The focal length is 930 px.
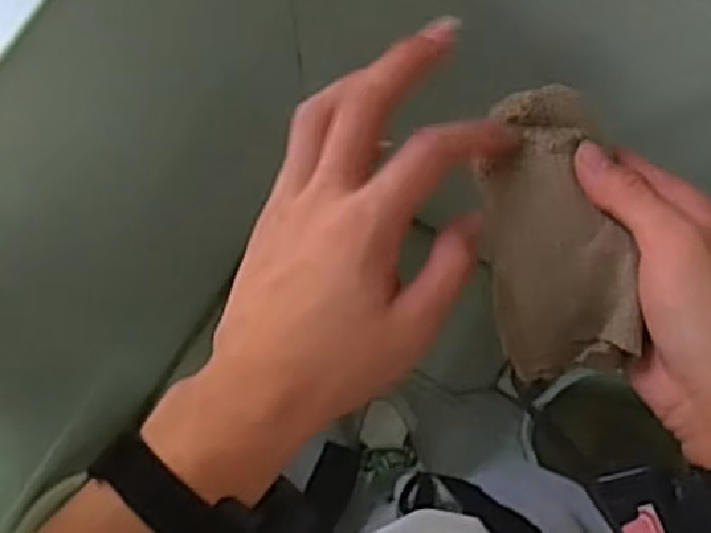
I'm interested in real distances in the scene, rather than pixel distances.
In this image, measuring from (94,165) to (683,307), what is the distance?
1.858 feet

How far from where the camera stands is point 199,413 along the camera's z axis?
0.386 metres

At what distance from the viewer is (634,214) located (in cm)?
39.3

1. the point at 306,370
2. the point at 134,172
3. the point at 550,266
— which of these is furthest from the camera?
the point at 134,172

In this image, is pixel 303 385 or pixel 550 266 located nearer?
pixel 303 385

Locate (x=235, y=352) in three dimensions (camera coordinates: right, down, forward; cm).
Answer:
(-4.9, 3.6, 39.0)

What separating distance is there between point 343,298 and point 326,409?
0.047 metres

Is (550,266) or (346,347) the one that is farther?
(550,266)

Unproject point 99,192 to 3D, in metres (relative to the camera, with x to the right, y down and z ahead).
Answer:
(-0.222, -0.064, 0.841)

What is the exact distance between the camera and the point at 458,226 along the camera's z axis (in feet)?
1.325

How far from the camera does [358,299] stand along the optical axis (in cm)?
37.9

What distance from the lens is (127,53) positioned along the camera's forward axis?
74.2cm

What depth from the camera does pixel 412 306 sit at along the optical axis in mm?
385

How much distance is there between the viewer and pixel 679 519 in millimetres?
397

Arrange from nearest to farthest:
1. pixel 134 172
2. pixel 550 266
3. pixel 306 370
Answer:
1. pixel 306 370
2. pixel 550 266
3. pixel 134 172

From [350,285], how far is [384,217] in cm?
3.1

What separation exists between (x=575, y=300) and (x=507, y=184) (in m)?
0.062

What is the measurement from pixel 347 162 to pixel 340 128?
0.014 metres

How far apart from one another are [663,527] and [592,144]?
0.173 meters

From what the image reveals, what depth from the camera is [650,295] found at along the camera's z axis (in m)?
0.391

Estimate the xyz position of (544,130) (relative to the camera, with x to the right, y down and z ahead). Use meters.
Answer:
(0.086, -0.062, 0.419)

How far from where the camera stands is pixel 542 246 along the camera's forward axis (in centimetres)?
41.9

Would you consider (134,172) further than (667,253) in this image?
Yes
